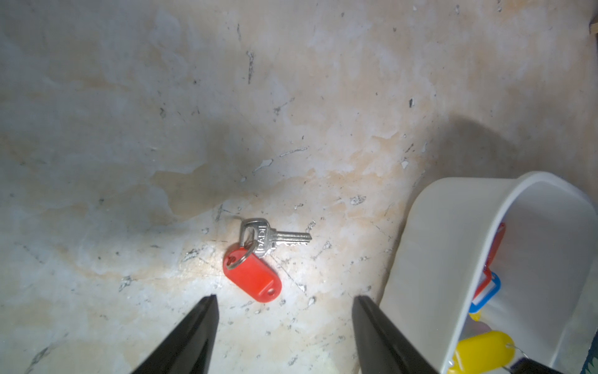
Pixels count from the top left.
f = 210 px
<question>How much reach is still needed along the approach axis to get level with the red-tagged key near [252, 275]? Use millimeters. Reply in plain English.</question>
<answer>The gripper's remaining advance to be level with the red-tagged key near [252, 275] is 39 mm.</answer>
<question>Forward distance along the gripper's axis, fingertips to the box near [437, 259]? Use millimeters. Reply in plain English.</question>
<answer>For the fingertips to be even with the box near [437, 259], the arm must advance 47 mm.</answer>
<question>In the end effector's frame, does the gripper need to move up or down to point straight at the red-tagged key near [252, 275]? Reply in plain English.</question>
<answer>In the gripper's frame, pointing straight at the red-tagged key near [252, 275] requires the gripper to move down.</answer>
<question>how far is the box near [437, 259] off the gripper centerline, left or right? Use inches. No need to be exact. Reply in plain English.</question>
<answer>Relative to the jaws, the side-to-side position of the box near [437, 259] is 4 in to the right.</answer>
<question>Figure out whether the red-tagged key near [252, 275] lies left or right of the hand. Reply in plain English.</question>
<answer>With respect to the fingers, the red-tagged key near [252, 275] is located on the left.</answer>
